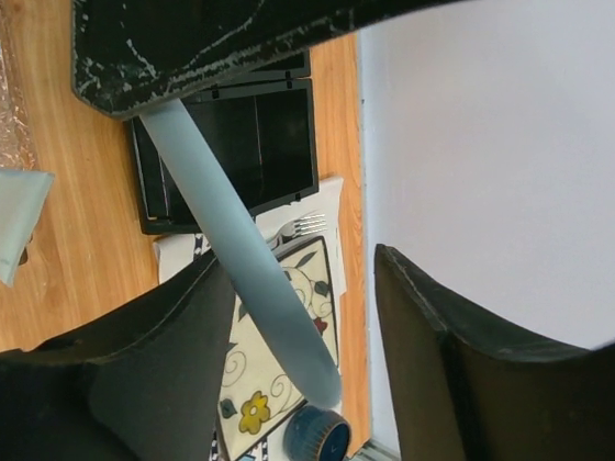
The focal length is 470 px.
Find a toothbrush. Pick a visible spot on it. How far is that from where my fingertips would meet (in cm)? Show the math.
Where the fingertips would meet: at (289, 252), depth ≈ 14.9 cm
Toothbrush: at (248, 258), depth ≈ 10.9 cm
Forward = object depth - fingertip depth = 10.9 - 14.9 = -4.0 cm
Right of the fingertips ≈ -0.8 cm
Down from the fingertips ≈ -0.3 cm
Straight-line distance = √(forward² + right² + down²) = √((-4.0)² + (-0.8)² + (-0.3)²) = 4.1 cm
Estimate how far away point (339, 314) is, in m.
0.685
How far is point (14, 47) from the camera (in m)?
0.344
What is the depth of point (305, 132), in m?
0.487
